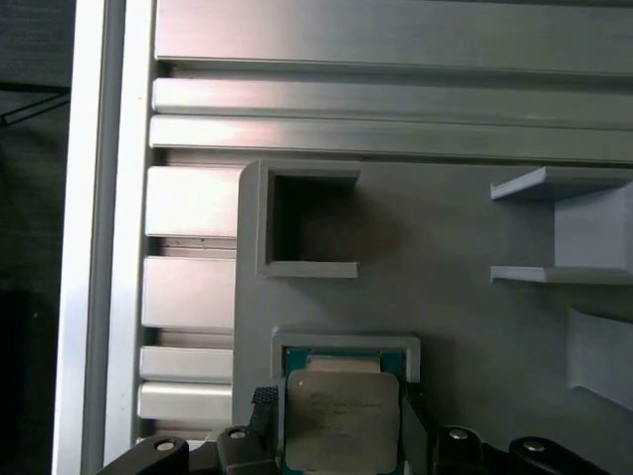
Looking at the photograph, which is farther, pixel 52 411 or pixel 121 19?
pixel 52 411

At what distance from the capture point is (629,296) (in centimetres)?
16.6

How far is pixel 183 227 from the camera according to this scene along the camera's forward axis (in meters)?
0.173

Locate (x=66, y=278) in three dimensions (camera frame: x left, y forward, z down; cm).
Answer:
(11.0, 17.1, 1.8)

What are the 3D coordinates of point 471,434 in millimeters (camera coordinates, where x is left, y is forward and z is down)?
(-42, 107, 54)

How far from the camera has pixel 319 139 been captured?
17.5cm

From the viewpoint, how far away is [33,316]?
1010 mm

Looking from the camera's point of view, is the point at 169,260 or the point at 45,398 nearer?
the point at 169,260

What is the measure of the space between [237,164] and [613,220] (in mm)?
146

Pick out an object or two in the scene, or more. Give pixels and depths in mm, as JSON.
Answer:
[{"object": "grey fixture", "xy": [476, 328], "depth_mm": 165}]

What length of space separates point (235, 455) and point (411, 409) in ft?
0.213

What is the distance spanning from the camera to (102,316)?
0.173 m

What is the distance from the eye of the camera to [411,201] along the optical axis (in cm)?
16.7

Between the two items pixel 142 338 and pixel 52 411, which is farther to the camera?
pixel 52 411

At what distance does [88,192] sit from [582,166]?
21.9cm

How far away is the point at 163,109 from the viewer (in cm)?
17.6

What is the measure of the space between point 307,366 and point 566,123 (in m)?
0.155

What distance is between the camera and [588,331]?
15.6cm
